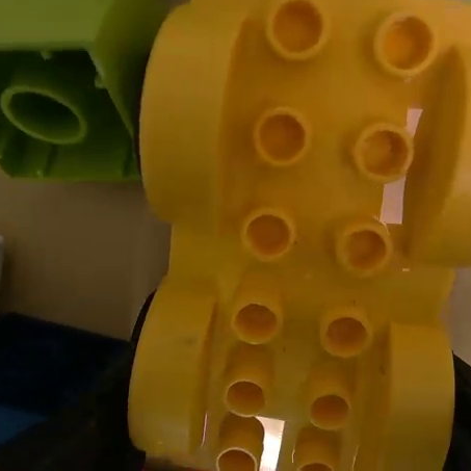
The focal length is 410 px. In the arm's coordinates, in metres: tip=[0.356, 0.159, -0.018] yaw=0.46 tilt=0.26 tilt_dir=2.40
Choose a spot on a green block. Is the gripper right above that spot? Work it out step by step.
Green block: pixel (119, 34)
Going straight down, the gripper lands at: (289, 372)
Offset right in the image ≈ -0.024 m
Offset up in the image ≈ 0.069 m
Image right, in the arm's axes = (cos(yaw), sin(yaw)) = (cos(0.46), sin(0.46)) = (0.896, 0.444)
Image up, in the arm's axes = (-sin(yaw), cos(yaw)) = (-0.444, 0.896)
Move = offset right * image right + offset up * image up = -0.024 * (0.896, 0.444) + 0.069 * (-0.444, 0.896) = (-0.052, 0.051) m
Target = tip + move = (0.356, 0.159) + (-0.052, 0.051) = (0.304, 0.210) m
Length of the move = sqrt((-0.052)^2 + 0.051^2) = 0.073 m
Lined up (within 0.02 m)? 0.073 >= 0.02, so no
